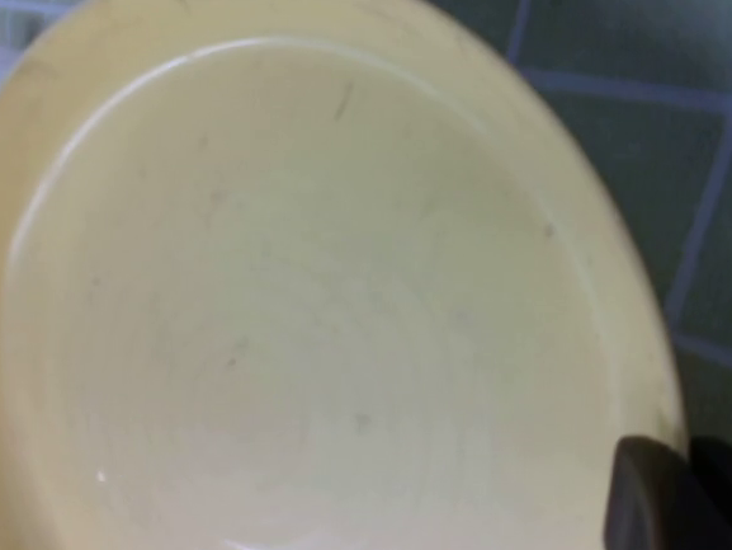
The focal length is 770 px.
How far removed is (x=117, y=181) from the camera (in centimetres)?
18.3

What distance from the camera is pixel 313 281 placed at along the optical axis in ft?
0.523

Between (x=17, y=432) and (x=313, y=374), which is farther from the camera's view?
(x=17, y=432)

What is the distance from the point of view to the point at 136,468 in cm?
18.5

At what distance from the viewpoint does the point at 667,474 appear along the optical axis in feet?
0.330

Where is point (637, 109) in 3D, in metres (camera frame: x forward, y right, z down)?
(0.139, 0.048, -0.029)

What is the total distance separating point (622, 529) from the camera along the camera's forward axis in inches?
4.31

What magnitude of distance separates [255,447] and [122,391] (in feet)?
0.133

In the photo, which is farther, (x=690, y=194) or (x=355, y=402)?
(x=355, y=402)

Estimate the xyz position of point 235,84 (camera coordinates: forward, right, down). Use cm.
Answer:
(16.5, -2.8, -4.0)

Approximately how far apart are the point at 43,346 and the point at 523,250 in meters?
0.126

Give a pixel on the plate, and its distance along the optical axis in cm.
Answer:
[322,324], 15.9 cm

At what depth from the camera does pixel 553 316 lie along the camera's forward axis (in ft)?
0.446

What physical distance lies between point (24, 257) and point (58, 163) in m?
0.027

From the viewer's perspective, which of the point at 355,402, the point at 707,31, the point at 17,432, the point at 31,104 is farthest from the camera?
the point at 17,432

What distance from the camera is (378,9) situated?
5.72 inches

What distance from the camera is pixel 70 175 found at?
0.615ft
